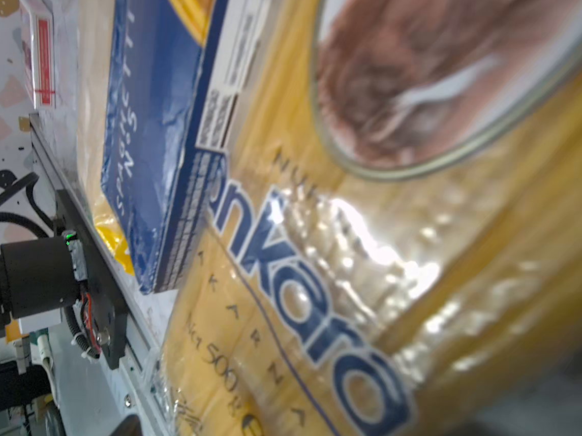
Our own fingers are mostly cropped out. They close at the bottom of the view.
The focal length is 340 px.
| EE-frame delta to the long yellow spaghetti bag located at [486, 172] | Right: 1 in, up: 3 in, back: 1 in |
